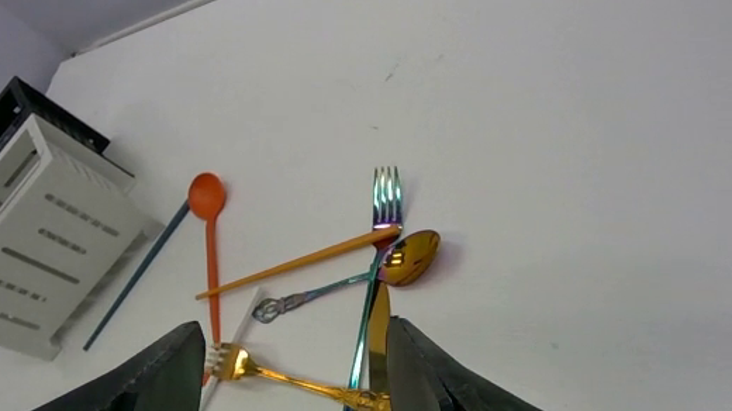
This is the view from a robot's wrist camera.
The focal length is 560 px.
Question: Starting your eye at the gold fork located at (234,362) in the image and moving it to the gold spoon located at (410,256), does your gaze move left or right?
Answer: right

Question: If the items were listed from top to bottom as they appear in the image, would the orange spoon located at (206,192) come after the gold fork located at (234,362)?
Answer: no

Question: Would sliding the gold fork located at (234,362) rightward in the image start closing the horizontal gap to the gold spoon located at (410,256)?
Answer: yes

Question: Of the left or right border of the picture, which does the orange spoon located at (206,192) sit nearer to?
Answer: left

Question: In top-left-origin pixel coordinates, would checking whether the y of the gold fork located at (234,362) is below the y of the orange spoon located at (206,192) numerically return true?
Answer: no

